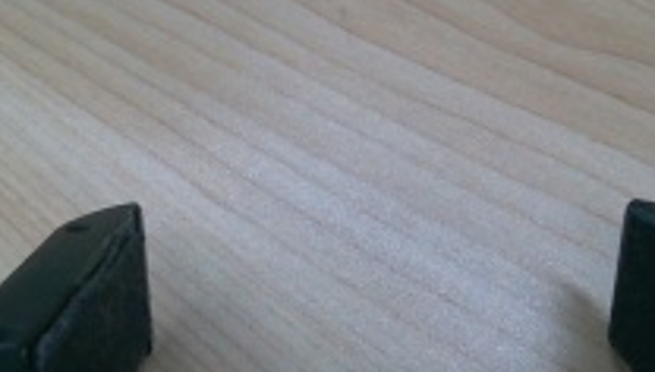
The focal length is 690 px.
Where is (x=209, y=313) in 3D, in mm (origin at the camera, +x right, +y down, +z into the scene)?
(-19, 20, 109)

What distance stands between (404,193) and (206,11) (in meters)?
0.057

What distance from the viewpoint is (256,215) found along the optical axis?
11.7 cm

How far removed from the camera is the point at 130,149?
123 millimetres

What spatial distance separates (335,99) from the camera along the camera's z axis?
12.9 centimetres

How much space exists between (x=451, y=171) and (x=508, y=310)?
2.6cm

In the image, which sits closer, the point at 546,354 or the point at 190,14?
the point at 546,354

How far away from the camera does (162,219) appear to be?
0.383ft

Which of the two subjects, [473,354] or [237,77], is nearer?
[473,354]

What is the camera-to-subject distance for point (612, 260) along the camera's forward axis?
0.115 m

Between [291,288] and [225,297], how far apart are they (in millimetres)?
11

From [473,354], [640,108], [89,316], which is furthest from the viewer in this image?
[640,108]

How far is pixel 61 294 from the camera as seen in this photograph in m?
0.068

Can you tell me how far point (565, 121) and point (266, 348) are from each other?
6.9 cm

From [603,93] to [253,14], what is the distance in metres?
0.070

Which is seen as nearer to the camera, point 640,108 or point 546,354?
point 546,354

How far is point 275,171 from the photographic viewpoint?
0.398 ft

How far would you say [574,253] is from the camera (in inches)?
4.52

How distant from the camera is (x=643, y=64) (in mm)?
134

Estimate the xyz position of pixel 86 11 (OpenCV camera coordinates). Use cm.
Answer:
(-4.9, -3.5, 13.9)

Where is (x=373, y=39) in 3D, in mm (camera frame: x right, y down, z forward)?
(9, -29, 136)

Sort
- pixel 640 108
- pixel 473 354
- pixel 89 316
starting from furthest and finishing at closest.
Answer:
pixel 640 108, pixel 473 354, pixel 89 316

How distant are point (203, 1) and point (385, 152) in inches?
2.01
